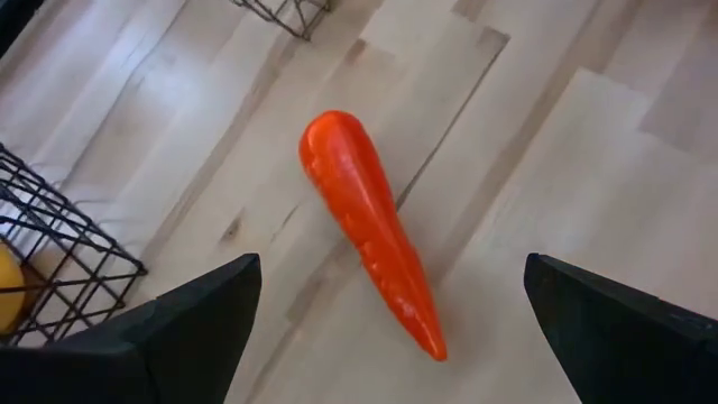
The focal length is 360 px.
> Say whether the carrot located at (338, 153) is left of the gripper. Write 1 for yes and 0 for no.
1
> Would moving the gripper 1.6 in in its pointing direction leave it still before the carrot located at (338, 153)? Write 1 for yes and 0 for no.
1
